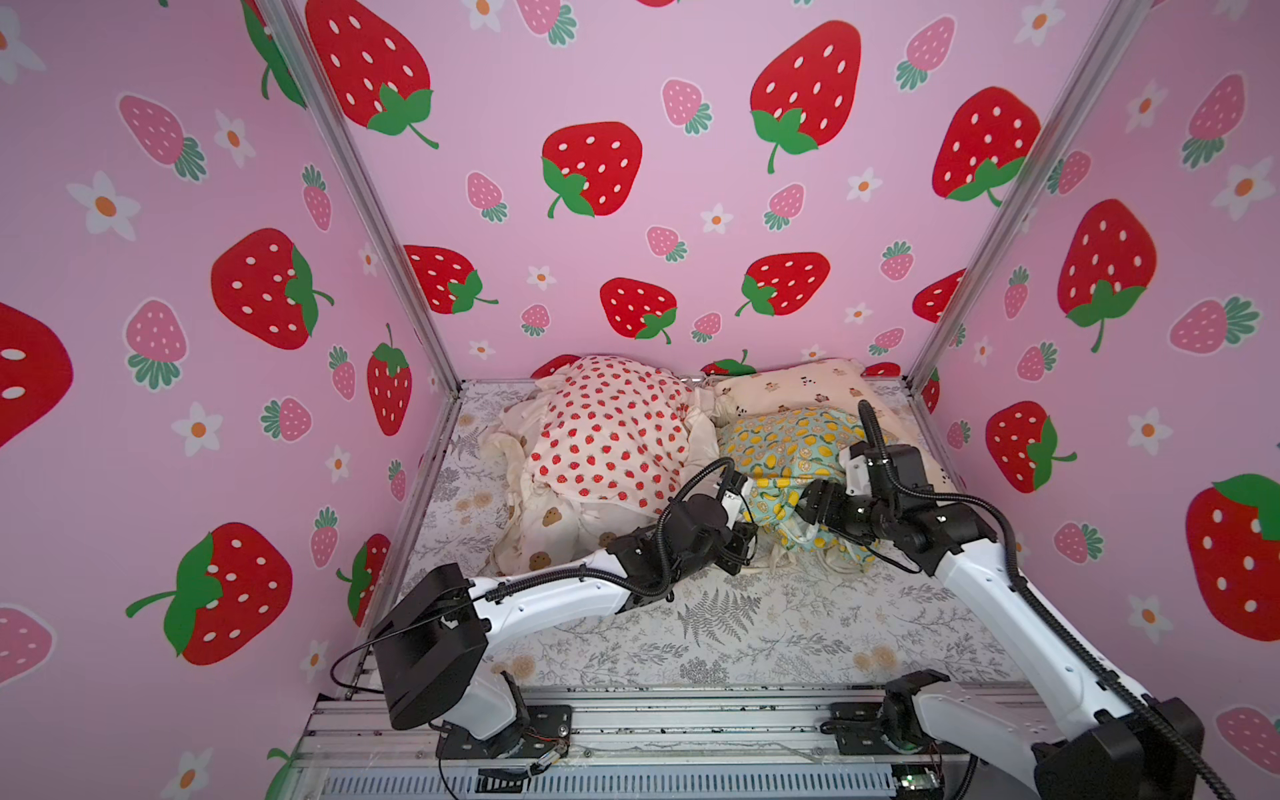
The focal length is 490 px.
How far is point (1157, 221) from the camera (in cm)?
68.5
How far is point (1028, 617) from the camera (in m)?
0.463
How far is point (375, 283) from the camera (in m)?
0.961
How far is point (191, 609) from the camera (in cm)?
58.1
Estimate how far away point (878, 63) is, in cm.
76.4
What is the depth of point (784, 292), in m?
1.094
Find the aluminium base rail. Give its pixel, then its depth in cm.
(626, 745), 75.0 cm
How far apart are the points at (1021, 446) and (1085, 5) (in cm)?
67.9
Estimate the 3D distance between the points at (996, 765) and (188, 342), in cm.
103.5
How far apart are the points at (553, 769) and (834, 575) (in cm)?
57.2
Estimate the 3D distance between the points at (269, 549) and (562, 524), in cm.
42.6
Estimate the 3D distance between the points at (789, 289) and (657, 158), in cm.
39.9
